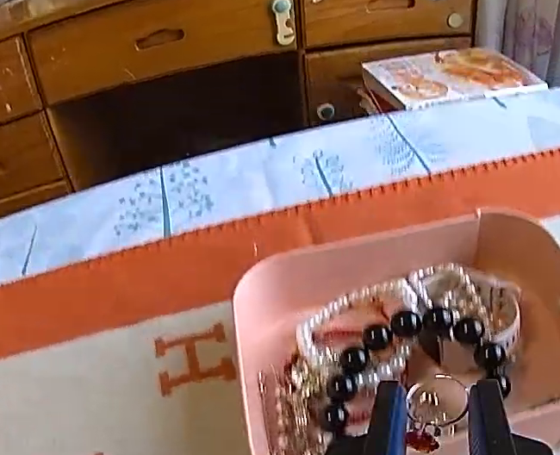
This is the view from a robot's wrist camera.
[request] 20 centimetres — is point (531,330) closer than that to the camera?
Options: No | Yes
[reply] No
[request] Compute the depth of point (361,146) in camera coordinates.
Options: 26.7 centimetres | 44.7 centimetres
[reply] 44.7 centimetres
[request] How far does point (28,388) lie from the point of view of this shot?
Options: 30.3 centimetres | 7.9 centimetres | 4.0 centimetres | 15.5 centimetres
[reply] 30.3 centimetres
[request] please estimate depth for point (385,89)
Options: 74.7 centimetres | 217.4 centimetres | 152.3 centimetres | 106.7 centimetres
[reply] 74.7 centimetres
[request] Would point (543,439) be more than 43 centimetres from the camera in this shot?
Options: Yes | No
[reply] No
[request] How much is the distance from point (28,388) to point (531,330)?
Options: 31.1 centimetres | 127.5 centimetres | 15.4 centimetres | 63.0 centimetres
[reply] 31.1 centimetres
